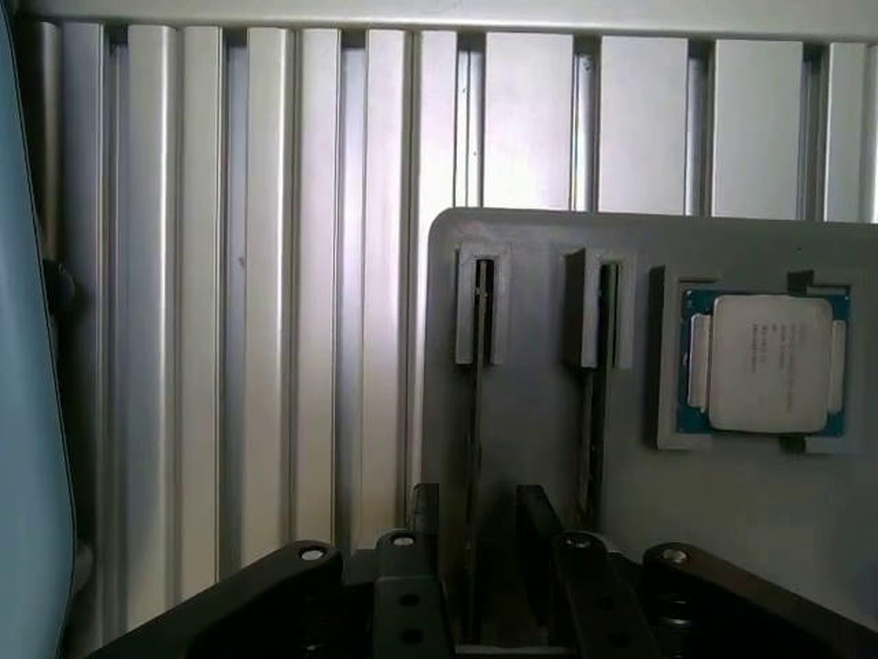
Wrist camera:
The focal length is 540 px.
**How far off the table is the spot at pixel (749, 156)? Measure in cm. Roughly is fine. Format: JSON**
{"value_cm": 0}

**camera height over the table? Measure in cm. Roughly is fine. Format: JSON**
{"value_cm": 19}

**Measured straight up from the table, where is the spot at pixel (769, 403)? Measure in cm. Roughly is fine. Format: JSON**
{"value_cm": 2}

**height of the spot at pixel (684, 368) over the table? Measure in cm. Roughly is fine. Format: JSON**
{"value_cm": 2}

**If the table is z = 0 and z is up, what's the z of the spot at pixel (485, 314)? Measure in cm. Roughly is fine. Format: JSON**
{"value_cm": 3}

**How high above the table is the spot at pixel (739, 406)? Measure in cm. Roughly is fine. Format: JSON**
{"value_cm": 2}

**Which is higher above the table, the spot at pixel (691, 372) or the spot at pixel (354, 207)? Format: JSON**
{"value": "spot at pixel (691, 372)"}

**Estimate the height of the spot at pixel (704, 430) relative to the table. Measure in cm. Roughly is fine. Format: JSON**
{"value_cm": 2}

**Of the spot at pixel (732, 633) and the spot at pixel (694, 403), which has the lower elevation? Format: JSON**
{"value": "spot at pixel (694, 403)"}

